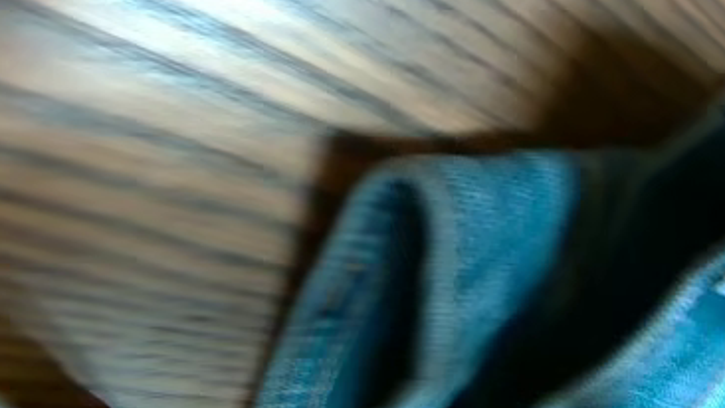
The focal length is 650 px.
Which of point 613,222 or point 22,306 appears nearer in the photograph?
point 22,306

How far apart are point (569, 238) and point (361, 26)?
4.6 cm

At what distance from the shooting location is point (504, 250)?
0.300 ft

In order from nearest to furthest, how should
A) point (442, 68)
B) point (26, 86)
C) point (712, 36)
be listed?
1. point (26, 86)
2. point (442, 68)
3. point (712, 36)

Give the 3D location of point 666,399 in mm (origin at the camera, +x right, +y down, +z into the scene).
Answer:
(50, 32, 100)

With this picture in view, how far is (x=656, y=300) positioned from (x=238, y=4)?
0.070 metres

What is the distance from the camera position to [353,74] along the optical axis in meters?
0.092

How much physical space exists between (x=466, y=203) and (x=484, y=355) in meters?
0.028

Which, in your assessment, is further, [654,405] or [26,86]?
[654,405]

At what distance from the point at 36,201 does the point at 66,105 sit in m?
0.012

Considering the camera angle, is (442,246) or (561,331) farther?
(561,331)

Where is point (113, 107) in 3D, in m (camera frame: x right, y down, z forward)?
(-0.030, -0.011, 0.079)

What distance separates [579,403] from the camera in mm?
94

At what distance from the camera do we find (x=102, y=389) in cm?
9.1

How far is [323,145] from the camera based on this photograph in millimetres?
94

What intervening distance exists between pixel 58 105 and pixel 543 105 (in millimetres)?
74

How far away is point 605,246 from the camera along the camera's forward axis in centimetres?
10.7

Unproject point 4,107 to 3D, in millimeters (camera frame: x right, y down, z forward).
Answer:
(-40, -11, 74)

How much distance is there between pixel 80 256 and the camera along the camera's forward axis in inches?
3.30

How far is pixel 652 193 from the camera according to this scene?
10.2cm

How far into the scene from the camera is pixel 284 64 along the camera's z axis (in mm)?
87

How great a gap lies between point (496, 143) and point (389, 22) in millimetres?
29

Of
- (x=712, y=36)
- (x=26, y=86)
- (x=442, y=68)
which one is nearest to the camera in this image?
(x=26, y=86)
